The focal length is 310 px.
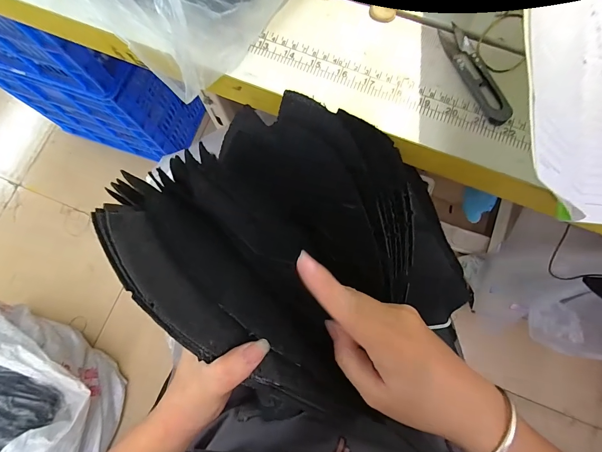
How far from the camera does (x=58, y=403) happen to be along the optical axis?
0.719 meters

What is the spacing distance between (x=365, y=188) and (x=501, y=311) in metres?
0.766

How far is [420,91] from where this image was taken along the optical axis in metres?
0.270

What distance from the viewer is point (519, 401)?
0.930 m

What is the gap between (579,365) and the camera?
0.854 m

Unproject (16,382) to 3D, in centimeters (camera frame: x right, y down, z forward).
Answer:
(-64.3, 35.2, 69.5)

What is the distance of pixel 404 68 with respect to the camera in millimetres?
273

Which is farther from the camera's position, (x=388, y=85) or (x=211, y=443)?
(x=211, y=443)

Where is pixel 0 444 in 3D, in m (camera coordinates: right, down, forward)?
(-0.633, 0.459, 0.648)

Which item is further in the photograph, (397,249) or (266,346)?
(397,249)

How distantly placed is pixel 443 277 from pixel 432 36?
0.758ft

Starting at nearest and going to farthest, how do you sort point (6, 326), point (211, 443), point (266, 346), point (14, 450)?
point (266, 346) → point (211, 443) → point (14, 450) → point (6, 326)

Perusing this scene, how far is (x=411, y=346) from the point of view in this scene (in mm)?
183

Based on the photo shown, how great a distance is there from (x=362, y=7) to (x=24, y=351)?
962 millimetres

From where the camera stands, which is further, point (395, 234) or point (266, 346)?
point (395, 234)

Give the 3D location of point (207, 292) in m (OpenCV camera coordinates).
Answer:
(-0.058, 0.041, 0.191)

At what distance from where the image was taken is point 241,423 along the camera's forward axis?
0.319 metres

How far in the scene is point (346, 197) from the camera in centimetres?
24.2

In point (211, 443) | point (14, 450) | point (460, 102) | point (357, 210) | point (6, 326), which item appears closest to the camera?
point (357, 210)

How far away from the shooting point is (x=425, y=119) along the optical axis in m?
0.266

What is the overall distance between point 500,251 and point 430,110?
694 mm

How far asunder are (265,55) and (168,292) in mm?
220

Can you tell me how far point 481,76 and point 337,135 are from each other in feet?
0.471
